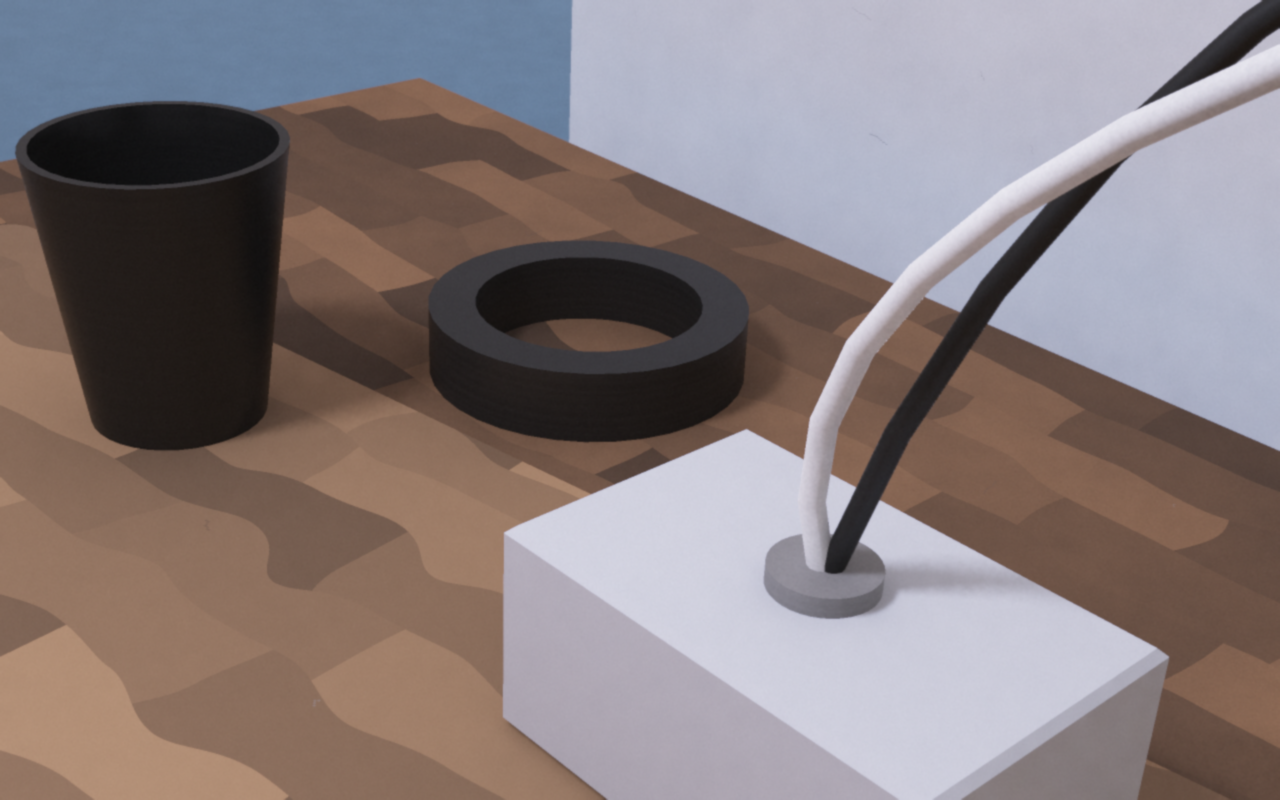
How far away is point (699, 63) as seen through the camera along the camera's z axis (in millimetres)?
863

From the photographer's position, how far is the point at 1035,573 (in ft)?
1.570

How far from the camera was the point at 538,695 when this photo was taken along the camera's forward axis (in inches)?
15.42

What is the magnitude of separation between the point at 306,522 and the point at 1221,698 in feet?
0.820

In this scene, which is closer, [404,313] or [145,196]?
[145,196]

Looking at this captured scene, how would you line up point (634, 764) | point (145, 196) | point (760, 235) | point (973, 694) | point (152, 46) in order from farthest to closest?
point (152, 46), point (760, 235), point (145, 196), point (634, 764), point (973, 694)

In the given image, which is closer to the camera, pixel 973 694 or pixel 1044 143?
pixel 973 694

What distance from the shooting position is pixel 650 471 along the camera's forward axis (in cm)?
40.6

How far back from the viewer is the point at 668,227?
69.7 centimetres

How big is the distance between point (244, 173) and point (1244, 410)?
0.410 meters

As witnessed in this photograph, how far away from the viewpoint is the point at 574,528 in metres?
0.382

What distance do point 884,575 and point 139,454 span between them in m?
0.254

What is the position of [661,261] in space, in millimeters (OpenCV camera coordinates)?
(8, -49, 604)

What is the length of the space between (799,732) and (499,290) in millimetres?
297

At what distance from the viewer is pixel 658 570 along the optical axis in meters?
0.368

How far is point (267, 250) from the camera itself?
1.650 feet

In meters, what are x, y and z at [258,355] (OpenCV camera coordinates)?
(-0.116, -0.014, 0.519)
